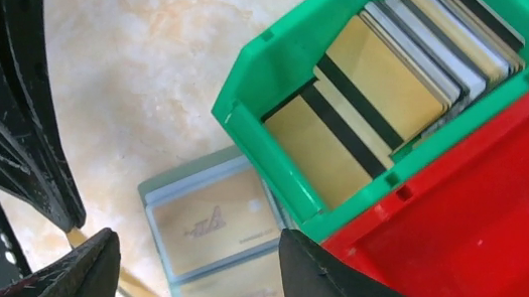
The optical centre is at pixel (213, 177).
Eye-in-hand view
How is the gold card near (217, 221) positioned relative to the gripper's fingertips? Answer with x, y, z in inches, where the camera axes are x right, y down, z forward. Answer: [0.3, 0.5, 7.0]
